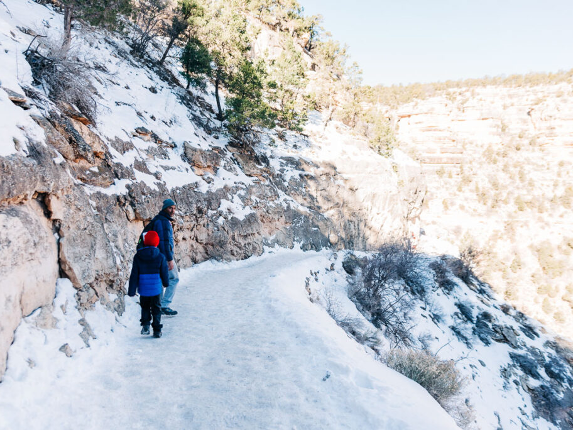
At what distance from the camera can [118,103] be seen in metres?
11.3

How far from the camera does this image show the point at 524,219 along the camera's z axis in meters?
38.2

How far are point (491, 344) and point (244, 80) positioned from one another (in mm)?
19536

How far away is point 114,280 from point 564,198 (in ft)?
166

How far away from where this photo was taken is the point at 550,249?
114 ft

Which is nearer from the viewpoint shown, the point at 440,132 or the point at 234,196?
the point at 234,196

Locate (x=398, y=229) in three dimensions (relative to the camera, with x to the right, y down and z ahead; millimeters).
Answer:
(10398, 1375, 28413)

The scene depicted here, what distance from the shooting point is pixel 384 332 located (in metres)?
11.6

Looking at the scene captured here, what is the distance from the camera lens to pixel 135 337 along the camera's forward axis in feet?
16.5

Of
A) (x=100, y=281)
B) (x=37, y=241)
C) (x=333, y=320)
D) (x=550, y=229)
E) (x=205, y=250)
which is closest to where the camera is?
(x=37, y=241)

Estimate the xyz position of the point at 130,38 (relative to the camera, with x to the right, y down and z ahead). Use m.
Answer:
(-9.07, -10.23, 17.76)

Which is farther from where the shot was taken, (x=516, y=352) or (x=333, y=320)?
(x=516, y=352)

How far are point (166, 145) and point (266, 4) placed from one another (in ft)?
107

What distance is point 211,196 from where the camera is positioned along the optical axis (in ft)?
39.6

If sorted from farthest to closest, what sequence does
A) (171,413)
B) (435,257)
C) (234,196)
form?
(435,257), (234,196), (171,413)

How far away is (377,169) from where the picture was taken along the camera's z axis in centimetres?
2697

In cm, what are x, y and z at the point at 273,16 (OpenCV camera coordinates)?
(-155, -2377, 3672)

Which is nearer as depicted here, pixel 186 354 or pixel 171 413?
pixel 171 413

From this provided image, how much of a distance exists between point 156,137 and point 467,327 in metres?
18.3

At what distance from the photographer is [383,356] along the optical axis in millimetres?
6723

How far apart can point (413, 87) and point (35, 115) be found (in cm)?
6207

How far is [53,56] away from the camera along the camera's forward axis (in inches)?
297

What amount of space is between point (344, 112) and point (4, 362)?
30.9 m
